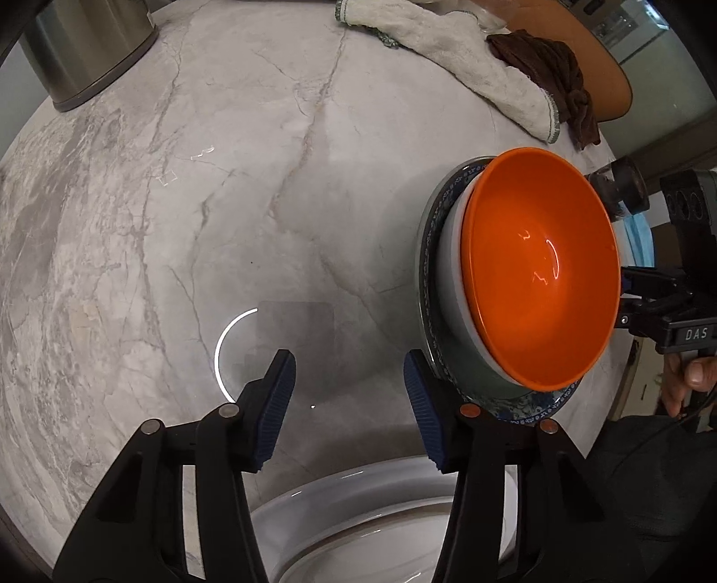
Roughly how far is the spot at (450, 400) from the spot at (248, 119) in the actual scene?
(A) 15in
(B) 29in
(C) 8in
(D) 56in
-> C
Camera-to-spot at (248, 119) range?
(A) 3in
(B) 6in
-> B
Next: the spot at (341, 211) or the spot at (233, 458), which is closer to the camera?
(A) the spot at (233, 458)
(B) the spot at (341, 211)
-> A
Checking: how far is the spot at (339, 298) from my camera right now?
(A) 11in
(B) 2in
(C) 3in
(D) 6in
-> D
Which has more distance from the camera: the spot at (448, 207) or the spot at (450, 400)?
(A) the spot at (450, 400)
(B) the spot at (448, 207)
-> B
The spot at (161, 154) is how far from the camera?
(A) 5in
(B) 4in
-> A
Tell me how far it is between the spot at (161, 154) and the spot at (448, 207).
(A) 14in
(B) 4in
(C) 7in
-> C
